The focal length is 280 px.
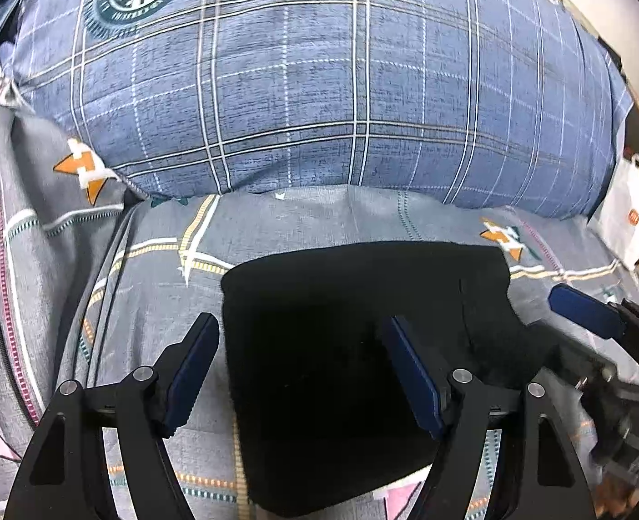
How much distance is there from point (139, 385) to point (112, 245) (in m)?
0.227

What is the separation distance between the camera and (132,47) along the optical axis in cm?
17.4

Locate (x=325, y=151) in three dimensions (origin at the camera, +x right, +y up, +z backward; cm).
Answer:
(0.8, 11.8, -29.0)

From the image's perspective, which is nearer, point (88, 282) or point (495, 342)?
point (495, 342)

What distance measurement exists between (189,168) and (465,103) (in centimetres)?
34.2

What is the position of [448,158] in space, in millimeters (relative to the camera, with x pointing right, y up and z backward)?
(169, 130, -321)

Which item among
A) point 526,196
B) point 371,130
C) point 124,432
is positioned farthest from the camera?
point 526,196

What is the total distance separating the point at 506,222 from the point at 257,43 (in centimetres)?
41.1

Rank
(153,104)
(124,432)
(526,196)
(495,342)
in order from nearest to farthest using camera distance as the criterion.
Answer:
(124,432) < (495,342) < (153,104) < (526,196)

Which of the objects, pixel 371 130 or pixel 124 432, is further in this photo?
pixel 371 130

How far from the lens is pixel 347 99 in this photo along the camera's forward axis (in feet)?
0.848

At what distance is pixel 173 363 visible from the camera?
78 millimetres

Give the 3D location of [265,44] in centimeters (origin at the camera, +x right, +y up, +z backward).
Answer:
(-4.9, 21.0, -21.1)

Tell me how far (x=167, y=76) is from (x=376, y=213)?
26.5 centimetres

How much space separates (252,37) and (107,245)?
0.254 m

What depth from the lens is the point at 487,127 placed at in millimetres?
300

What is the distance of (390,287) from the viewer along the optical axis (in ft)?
0.556

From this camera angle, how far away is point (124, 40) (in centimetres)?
16.6

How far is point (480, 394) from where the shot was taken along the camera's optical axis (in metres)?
0.065

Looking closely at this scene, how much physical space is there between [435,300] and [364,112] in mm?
210

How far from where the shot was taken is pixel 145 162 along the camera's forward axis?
0.253m

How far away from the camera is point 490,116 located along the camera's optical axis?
0.957ft
